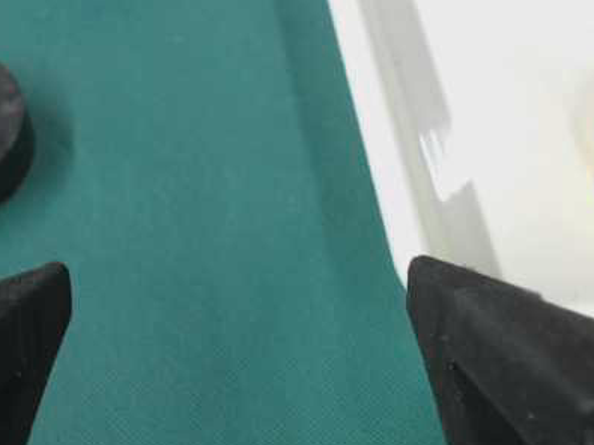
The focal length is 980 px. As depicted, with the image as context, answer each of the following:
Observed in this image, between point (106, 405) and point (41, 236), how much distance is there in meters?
0.066

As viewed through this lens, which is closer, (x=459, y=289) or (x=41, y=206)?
(x=459, y=289)

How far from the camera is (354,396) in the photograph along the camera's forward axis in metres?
0.291

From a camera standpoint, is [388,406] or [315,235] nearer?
[388,406]

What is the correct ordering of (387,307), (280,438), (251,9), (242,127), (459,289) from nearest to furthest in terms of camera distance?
(459,289) → (280,438) → (387,307) → (242,127) → (251,9)

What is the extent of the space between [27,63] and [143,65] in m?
0.044

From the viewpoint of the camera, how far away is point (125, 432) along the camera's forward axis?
0.283m

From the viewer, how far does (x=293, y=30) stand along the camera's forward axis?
373mm

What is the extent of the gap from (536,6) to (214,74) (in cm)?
12.6

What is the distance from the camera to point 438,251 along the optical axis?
12.28 inches

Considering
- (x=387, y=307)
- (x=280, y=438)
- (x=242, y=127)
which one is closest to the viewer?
(x=280, y=438)

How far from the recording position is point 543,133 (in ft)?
1.136

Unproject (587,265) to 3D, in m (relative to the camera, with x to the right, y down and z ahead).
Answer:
(0.092, 0.014, 0.316)

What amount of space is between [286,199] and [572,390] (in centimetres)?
23.8

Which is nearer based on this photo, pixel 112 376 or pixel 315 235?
pixel 112 376

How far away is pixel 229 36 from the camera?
0.371 m

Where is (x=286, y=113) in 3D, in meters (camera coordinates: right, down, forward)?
(-0.004, -0.039, 0.351)

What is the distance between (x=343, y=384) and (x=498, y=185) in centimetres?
9.0

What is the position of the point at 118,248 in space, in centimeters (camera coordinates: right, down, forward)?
(-5.9, 0.9, 31.8)

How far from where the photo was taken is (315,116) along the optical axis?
350mm

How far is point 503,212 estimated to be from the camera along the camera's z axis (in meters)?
0.327

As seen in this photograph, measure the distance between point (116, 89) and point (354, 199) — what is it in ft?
0.322

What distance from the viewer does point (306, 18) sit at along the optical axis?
0.377 m
